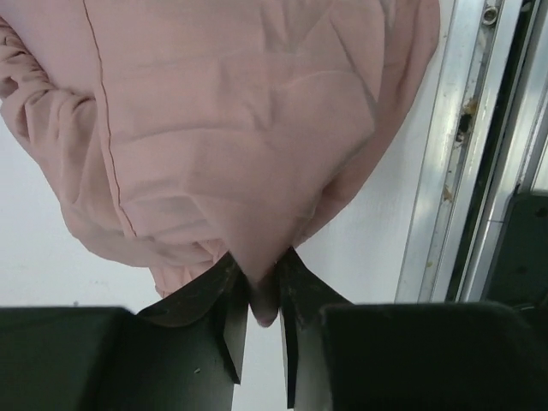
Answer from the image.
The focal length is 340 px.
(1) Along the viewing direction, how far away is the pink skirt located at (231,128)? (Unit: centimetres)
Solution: 15cm
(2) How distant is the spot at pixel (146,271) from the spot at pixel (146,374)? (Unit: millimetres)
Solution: 305mm
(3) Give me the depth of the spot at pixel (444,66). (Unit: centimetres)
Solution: 20cm
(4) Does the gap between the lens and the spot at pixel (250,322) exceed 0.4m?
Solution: No
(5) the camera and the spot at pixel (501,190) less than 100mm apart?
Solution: No
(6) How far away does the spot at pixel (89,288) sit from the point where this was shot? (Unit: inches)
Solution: 14in
